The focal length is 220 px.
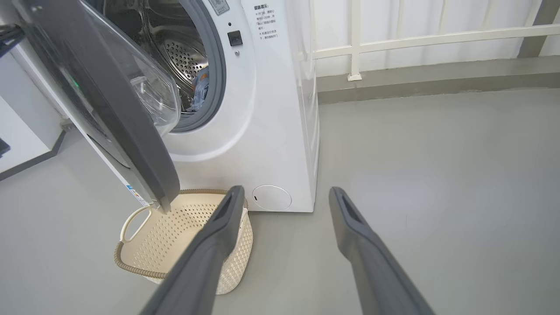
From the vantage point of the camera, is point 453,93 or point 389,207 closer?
point 389,207

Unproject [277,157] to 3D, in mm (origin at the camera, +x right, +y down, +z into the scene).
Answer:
(-6, -1, 473)

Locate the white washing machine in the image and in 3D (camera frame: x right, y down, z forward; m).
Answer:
(262, 131), at (-0.036, -0.054, 0.437)

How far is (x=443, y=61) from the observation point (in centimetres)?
109.5

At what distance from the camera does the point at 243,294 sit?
0.45 metres

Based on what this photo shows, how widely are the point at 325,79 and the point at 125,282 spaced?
1194 millimetres

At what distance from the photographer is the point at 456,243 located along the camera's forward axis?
45.2 cm

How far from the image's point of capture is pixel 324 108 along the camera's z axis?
1136 millimetres

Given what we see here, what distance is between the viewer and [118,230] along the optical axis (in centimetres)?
68.4

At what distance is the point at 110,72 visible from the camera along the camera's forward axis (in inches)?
6.96

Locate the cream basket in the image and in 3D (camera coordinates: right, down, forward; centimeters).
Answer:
(136, 269), at (-28.7, 22.2, 41.6)

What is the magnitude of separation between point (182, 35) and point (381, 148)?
765 mm

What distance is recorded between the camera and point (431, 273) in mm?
415

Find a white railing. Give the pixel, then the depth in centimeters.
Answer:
(415, 40), 99.9 centimeters

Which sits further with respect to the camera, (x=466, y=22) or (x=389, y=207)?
(x=466, y=22)

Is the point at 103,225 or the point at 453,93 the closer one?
the point at 103,225

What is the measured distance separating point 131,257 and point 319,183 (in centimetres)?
52.6

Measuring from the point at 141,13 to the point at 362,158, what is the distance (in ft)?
2.69

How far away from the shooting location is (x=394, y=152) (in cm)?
73.8

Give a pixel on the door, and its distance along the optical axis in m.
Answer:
[122, 110], 0.189 m

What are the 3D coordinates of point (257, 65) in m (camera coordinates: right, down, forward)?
(-0.038, -0.156, 0.359)
